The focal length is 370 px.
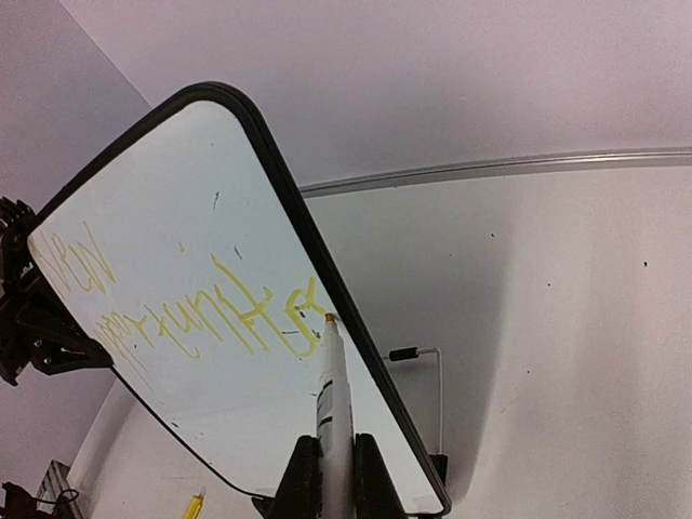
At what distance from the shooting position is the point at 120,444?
1.650 ft

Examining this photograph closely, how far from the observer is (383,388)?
0.152m

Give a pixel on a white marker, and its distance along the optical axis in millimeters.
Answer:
[333, 395], 102 millimeters

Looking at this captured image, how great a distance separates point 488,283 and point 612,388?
0.162m

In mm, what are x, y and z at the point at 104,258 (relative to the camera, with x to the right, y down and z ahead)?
(-118, 0, 163)

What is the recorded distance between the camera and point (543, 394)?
254 millimetres

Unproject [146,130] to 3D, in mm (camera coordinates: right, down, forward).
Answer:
(-68, -46, 116)

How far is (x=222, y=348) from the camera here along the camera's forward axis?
172mm

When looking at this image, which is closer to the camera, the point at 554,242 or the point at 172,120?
the point at 172,120

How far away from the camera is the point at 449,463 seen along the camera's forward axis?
26.1cm

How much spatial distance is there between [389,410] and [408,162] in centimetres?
46.0

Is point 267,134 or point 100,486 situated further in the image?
point 100,486

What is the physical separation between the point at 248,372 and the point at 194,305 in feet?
0.145

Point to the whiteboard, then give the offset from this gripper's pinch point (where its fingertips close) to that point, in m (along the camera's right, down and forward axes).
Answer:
(163,178), offset (-0.067, -0.081, 0.032)

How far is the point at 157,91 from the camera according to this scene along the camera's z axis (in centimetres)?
66.4

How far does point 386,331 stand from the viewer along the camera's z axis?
38.4cm

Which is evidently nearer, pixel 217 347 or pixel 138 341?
pixel 217 347

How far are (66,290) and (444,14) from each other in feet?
1.468

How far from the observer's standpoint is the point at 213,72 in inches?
22.27
